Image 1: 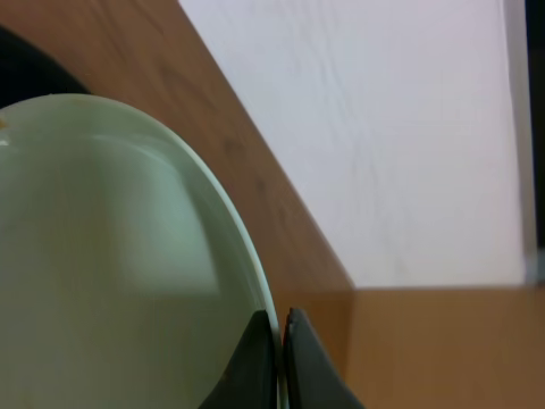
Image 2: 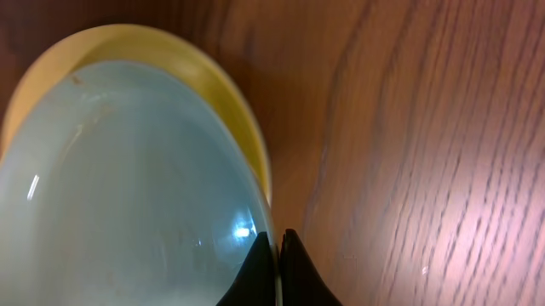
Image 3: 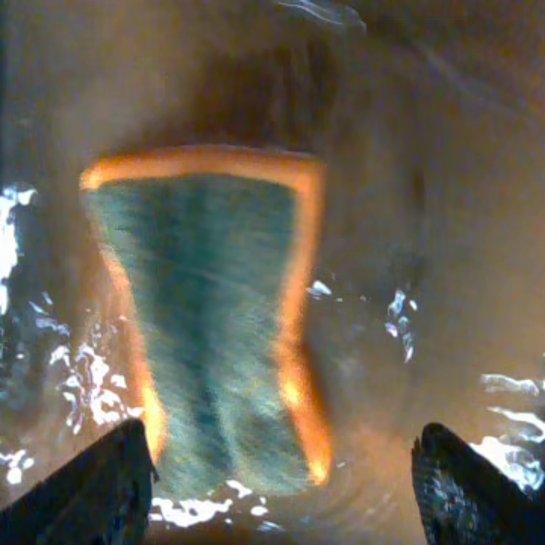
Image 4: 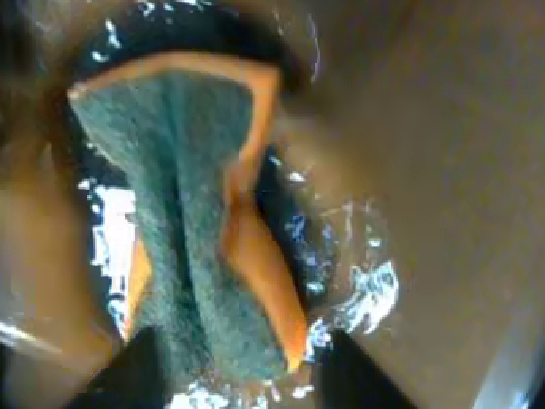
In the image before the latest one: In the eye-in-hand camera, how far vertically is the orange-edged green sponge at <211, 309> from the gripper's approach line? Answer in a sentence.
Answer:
On the wrist cam picture, the orange-edged green sponge at <211, 309> is away from where the fingers aim, vertically, by 0.013 m up.
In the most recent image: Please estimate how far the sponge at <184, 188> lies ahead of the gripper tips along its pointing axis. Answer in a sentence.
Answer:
The forward distance from the fingertips along the approach axis to the sponge at <184, 188> is 0.037 m.
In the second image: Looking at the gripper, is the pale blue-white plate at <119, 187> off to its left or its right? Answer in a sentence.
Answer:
The lateral correction needed for the pale blue-white plate at <119, 187> is to the left.
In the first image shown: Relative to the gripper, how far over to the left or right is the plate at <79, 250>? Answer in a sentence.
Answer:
Measured left/right from the fingertips, the plate at <79, 250> sits 0.073 m to the left.
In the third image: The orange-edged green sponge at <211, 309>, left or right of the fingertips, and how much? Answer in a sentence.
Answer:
Compared with the fingertips, the orange-edged green sponge at <211, 309> sits off to the side by 0.016 m to the left.
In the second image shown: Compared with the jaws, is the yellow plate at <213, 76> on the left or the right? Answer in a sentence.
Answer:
To grasp the yellow plate at <213, 76>, the jaws have to slide left.
